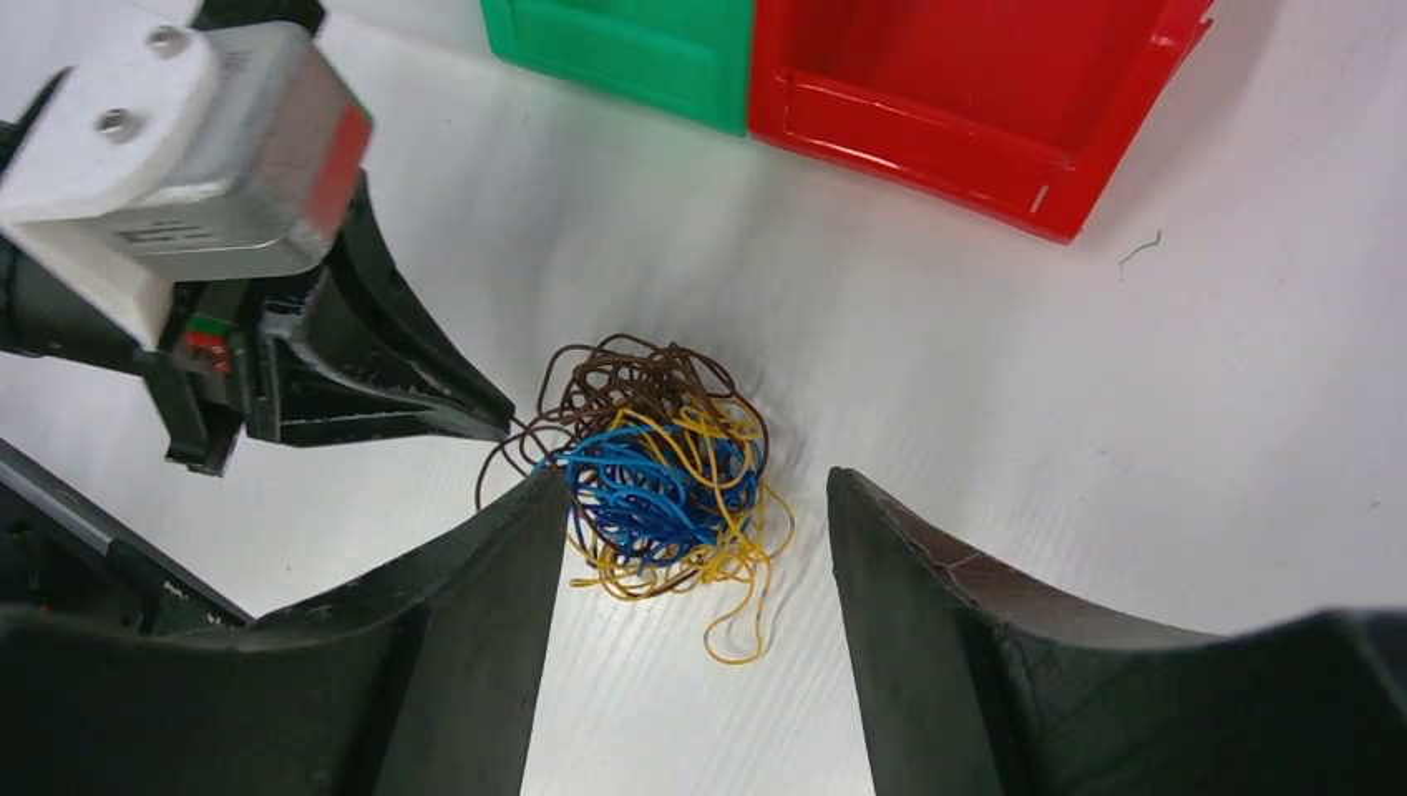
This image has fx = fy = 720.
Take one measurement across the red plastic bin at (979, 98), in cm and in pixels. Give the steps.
Real span ~ 12.4 cm
Edges: (749, 121), (1142, 121)
Span in the image = 1142 - 749 = 393 px
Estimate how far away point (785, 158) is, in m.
0.292
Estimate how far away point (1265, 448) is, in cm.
23.5
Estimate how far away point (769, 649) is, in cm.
28.1
